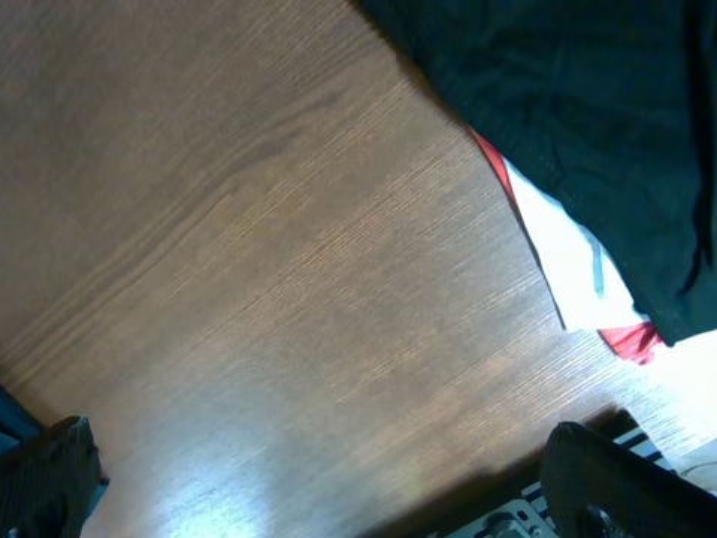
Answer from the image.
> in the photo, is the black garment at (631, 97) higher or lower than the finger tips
The black garment at (631, 97) is higher in the photo.
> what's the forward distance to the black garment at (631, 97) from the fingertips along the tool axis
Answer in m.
0.235 m along the approach axis.
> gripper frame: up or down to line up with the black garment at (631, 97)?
The gripper should go up.
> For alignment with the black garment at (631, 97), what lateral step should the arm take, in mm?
Roughly 186 mm to the right.
